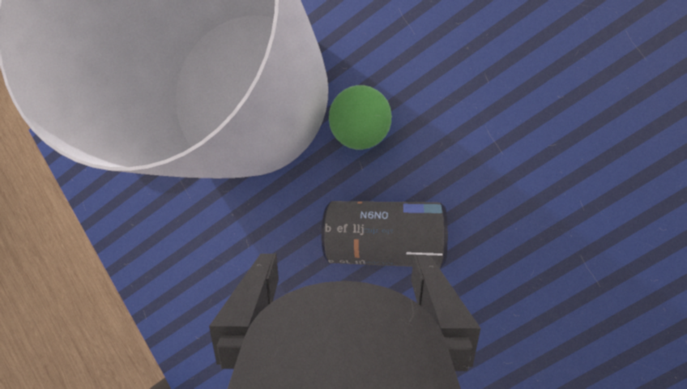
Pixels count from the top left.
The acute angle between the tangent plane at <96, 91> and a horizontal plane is 88 degrees.
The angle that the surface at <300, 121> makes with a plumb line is 3 degrees.
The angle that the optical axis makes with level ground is 80 degrees.
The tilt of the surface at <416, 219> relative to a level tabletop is 31 degrees.
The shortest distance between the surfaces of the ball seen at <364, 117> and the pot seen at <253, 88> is 1.1 cm.
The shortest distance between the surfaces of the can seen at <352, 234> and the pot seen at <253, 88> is 6.7 cm.
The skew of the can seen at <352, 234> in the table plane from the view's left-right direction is 1 degree.
